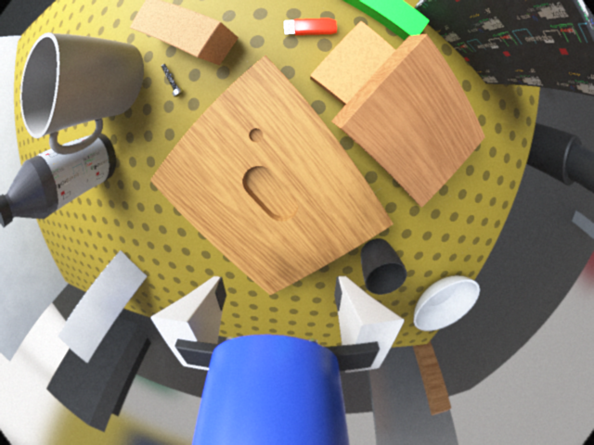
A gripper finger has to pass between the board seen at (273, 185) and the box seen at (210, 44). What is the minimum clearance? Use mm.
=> 30
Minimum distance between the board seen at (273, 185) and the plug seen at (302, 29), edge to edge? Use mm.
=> 29
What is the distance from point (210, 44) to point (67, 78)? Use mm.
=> 122
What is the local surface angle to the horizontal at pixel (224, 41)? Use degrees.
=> 90
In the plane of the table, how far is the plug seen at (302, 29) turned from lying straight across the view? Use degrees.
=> 3
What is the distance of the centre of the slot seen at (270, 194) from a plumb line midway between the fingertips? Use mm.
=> 33
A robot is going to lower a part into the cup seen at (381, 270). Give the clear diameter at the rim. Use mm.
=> 46
